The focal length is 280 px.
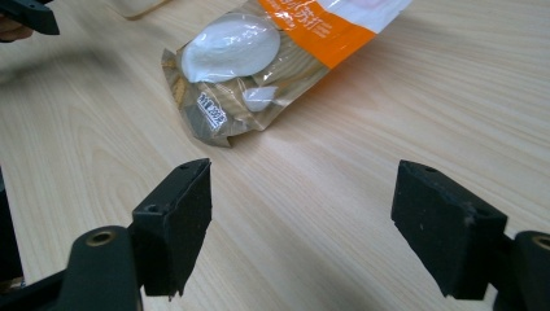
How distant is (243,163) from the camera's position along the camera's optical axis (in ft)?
0.624

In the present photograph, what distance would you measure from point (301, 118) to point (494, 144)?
11.8cm

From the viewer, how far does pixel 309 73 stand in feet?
0.627

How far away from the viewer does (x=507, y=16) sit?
229 mm

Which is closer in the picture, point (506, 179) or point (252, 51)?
point (506, 179)

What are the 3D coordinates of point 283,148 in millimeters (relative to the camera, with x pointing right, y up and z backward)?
(6, 5, -191)

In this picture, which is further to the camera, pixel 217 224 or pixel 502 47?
pixel 502 47

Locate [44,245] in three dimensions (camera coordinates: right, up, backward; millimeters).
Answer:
(-149, -59, -181)

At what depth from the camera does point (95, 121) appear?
0.832 ft

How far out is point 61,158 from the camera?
231 millimetres

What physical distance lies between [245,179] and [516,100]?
0.591 feet

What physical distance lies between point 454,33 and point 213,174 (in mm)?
225

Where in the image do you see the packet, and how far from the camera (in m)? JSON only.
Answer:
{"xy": [260, 65], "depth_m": 0.213}

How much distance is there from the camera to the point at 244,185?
0.587 feet

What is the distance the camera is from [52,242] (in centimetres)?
18.1

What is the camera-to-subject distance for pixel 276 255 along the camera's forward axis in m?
0.148

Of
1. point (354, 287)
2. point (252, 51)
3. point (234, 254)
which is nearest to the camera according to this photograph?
point (354, 287)

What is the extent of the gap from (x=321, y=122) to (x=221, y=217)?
0.093 metres
